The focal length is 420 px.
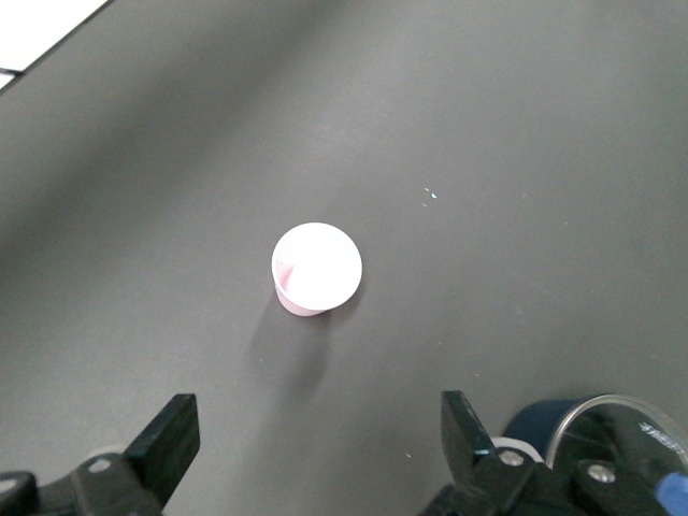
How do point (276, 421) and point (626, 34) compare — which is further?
point (626, 34)

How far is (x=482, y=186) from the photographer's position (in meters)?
0.516

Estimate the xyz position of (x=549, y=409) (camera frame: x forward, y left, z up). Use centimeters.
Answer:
(40.7, -19.9, -14.4)

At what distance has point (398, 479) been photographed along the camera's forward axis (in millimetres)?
388

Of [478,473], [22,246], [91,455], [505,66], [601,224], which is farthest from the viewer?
[505,66]

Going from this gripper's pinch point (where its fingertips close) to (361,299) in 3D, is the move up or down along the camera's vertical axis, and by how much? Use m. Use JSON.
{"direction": "up", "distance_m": 0.024}

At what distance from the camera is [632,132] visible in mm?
611

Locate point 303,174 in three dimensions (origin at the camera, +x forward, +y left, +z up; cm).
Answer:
(46.3, 4.9, 9.8)

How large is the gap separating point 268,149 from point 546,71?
1.433 ft

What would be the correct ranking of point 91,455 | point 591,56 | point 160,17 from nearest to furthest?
point 91,455 → point 160,17 → point 591,56

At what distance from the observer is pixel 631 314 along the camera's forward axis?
0.509 m

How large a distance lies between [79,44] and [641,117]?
75.8 centimetres

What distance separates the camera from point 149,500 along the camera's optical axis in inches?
3.33

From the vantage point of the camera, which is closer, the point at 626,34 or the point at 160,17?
the point at 160,17

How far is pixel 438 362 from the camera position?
17.02 inches

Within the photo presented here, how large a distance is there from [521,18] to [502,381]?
1.783 feet

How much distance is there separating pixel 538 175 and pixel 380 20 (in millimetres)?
297

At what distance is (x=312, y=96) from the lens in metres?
0.497

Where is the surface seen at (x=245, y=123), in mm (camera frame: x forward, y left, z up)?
(466, 114, 157)

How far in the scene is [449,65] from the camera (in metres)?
0.566

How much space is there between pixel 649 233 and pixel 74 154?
2.290ft

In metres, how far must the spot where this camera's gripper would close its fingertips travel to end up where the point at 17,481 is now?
0.095

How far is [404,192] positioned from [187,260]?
0.250 metres

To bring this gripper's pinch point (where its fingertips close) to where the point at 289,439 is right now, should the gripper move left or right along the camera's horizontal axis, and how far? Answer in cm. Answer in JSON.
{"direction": "left", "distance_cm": 4.2}

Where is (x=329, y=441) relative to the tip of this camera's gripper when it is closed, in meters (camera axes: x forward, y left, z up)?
(0.220, 0.006, -0.103)

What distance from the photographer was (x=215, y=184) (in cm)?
43.5

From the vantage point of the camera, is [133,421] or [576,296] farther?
[576,296]
